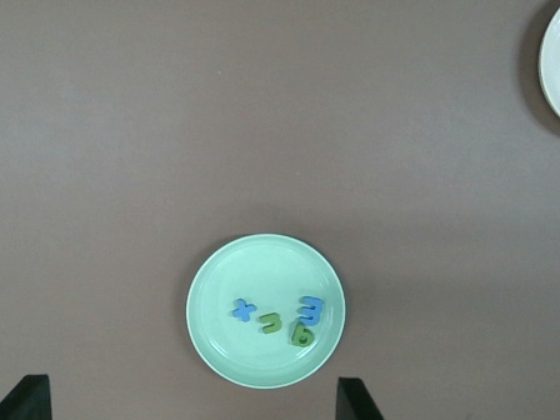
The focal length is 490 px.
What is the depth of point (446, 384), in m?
0.651
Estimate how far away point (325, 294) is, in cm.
62.6
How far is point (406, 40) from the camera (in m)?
0.606
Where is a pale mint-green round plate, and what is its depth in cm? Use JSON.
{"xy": [268, 271], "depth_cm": 62.6}
